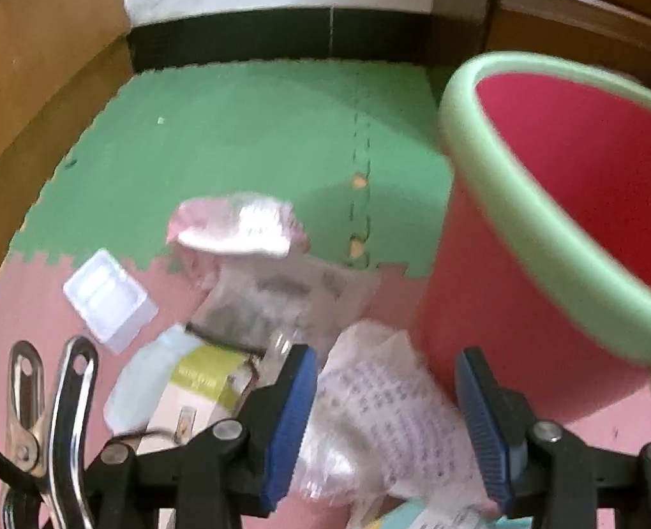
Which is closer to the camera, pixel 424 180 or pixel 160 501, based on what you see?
pixel 160 501

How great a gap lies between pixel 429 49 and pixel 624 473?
806 mm

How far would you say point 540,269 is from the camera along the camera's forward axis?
0.130m

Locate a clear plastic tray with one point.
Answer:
(109,297)

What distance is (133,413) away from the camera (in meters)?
0.307

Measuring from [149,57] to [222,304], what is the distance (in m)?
0.744

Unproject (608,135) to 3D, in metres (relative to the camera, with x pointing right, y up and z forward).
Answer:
(0.235, 0.110, 0.252)

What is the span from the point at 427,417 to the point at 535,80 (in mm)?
257

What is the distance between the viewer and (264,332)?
357mm

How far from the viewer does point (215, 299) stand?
35.5cm

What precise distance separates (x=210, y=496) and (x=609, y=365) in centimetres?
18.1

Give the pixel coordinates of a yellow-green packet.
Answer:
[195,386]

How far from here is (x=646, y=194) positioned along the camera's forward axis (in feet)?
0.815

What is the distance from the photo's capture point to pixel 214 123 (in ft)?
2.048

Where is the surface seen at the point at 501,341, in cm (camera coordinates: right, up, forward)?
(9.9, -4.5, 20.3)

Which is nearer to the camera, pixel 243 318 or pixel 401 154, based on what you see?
pixel 243 318

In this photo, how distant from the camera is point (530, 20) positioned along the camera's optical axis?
341 millimetres

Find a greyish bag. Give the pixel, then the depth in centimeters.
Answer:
[283,290], 36.0 centimeters

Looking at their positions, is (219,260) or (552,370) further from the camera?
(219,260)

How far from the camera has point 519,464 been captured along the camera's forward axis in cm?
6.5

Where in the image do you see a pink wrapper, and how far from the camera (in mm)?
(237, 221), 310 mm

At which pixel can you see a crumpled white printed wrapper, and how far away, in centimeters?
[394,406], 23.8 centimeters
